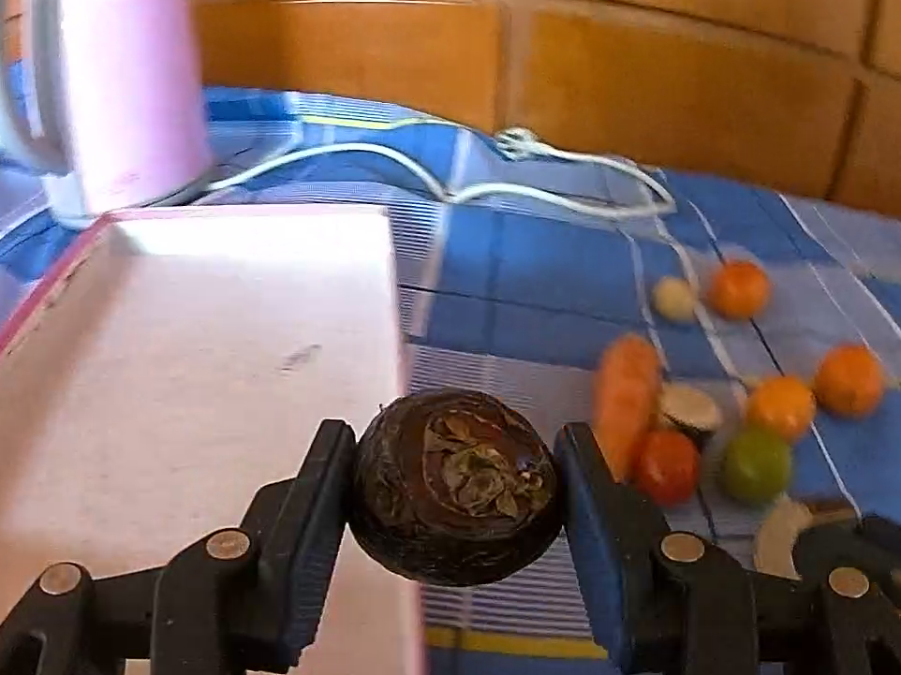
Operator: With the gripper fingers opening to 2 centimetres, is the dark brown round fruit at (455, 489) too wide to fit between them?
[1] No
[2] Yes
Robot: [2]
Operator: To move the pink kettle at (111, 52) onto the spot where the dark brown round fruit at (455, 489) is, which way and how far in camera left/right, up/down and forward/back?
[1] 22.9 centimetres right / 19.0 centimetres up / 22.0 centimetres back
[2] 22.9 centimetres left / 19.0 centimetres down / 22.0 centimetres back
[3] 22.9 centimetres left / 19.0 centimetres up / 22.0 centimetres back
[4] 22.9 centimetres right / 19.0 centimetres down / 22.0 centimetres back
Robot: [4]
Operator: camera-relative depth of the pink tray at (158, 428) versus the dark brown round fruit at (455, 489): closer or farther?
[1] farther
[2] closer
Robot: [1]
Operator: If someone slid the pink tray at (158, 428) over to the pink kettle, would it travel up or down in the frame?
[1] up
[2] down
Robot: [1]
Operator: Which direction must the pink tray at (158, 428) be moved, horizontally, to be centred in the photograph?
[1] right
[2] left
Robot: [1]
